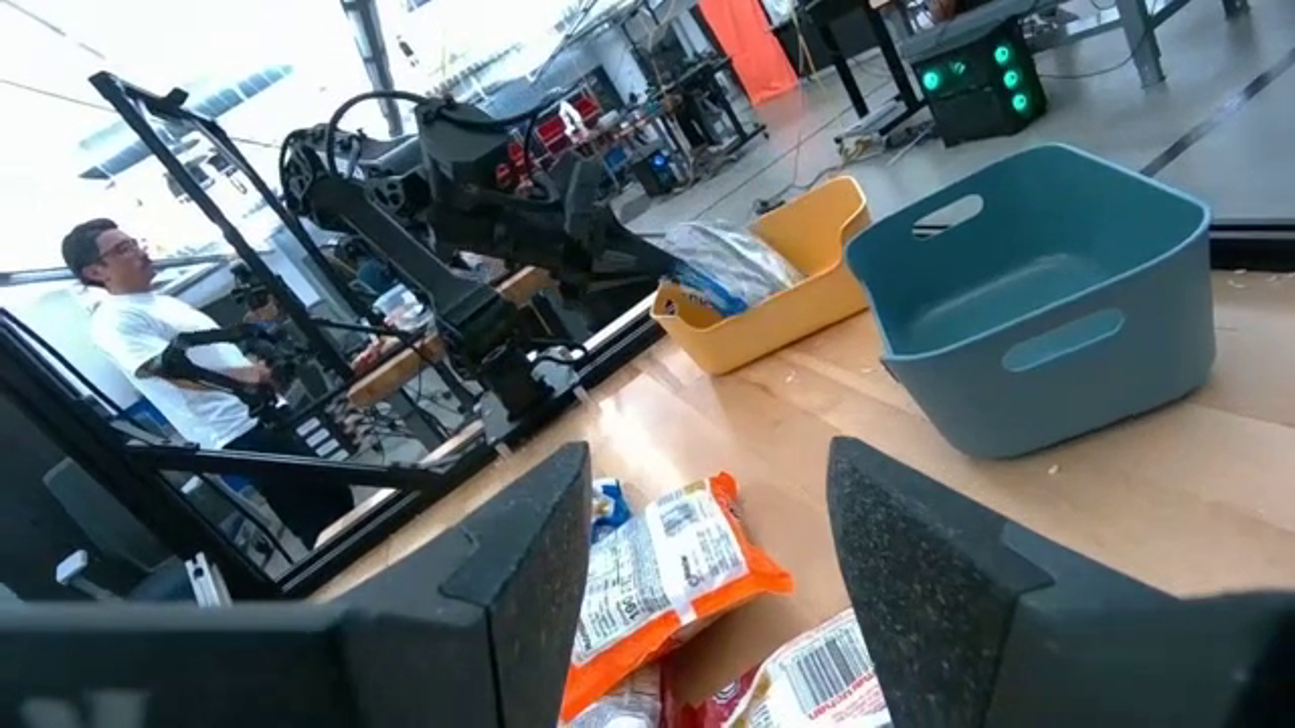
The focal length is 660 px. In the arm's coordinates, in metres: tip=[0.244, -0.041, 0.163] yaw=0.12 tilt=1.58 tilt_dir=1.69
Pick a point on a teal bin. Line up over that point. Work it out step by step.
Teal bin: at (1055, 276)
Going straight down, the gripper lands: below the picture
Offset right in the picture ≈ 0.198 m
Offset up in the picture ≈ 0.329 m
Picture right, in the arm's axes = (cos(yaw), sin(yaw)) = (cos(0.12), sin(0.12)) = (0.993, 0.120)
Picture up, in the arm's axes = (-sin(yaw), cos(yaw)) = (-0.120, 0.993)
Move = offset right · picture right + offset up · picture up = 0.198 · (0.993, 0.120) + 0.329 · (-0.120, 0.993) = (0.157, 0.350) m
New position = tip + move = (0.244, -0.041) + (0.157, 0.350) = (0.401, 0.309) m
Length of the move = √(0.157² + 0.350²) = 0.384 m
Lined up already (within 0.02 m)? 0.384 ≥ 0.02, so no
